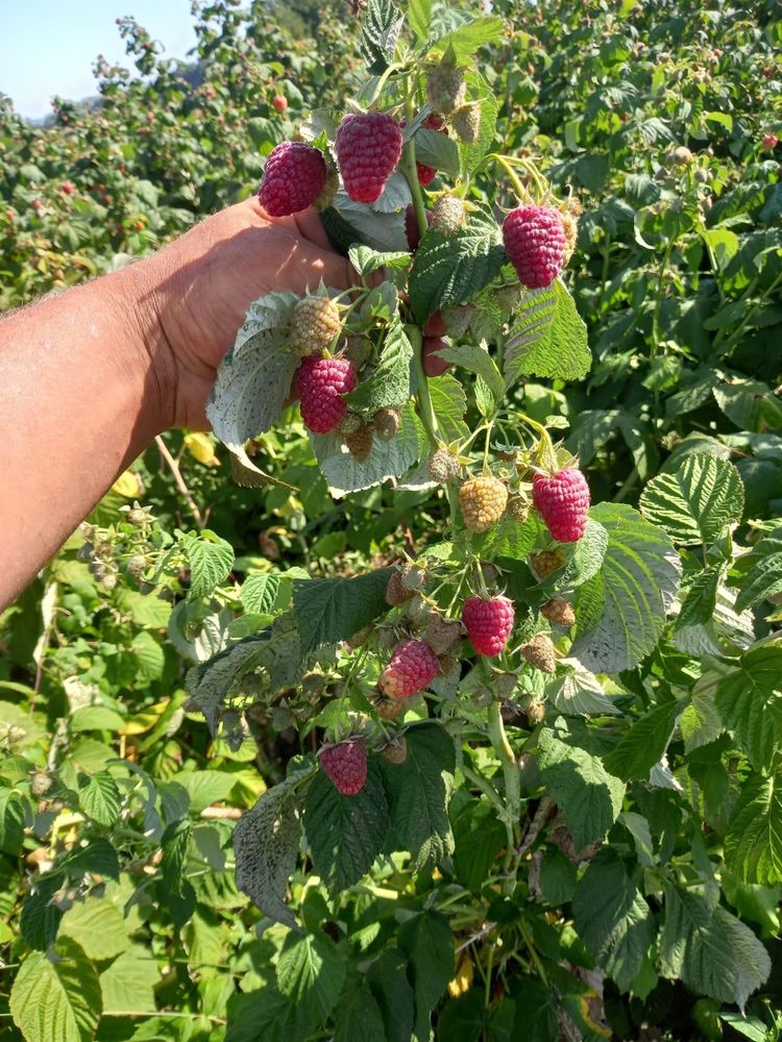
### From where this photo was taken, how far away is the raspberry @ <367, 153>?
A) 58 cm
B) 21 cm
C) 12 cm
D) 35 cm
D)

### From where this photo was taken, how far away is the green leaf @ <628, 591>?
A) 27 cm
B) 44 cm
B)

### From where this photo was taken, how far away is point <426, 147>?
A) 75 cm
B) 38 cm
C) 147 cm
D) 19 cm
B)

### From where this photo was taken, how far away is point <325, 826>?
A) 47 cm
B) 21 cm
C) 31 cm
A)

